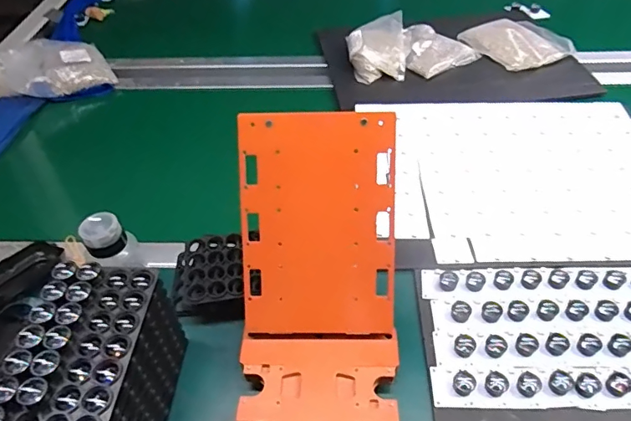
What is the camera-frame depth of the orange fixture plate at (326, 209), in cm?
50.1
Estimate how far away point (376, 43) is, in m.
0.927
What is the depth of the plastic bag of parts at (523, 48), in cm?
97.5
